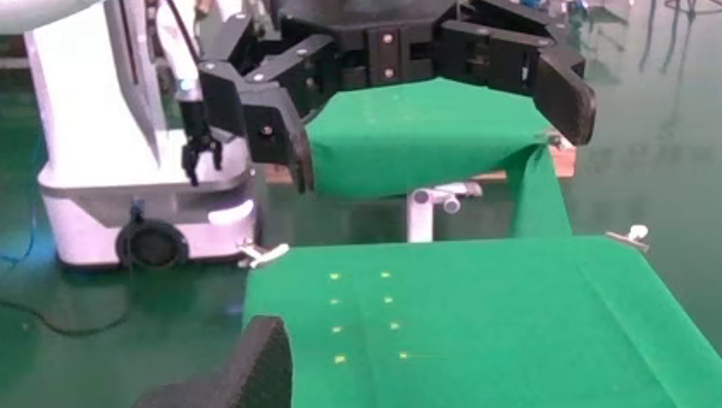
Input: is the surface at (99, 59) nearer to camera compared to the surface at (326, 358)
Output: No.
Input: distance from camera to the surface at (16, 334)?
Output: Approximately 1.89 m.
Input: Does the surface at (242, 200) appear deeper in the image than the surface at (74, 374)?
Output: Yes.
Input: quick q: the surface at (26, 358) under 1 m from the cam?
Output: No.
